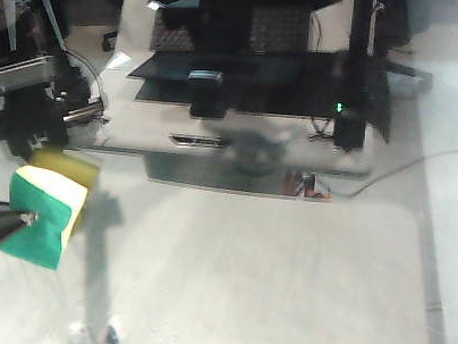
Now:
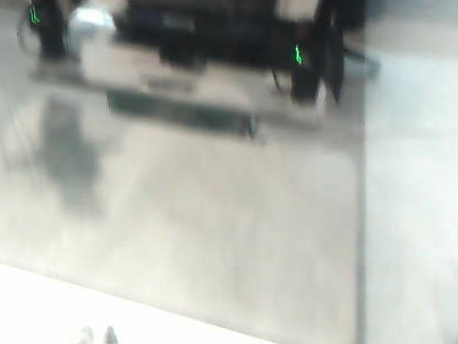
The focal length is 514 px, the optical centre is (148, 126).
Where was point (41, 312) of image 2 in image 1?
out of view
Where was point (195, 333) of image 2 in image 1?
out of view
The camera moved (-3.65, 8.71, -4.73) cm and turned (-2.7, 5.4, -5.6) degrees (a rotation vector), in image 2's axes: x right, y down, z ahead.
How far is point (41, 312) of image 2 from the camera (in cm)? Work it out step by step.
Same point in image 1: out of view, so can't triangulate
Estimated depth: about 73.4 cm
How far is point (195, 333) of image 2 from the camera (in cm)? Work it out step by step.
Same point in image 1: out of view, so can't triangulate
Estimated depth: about 71.5 cm
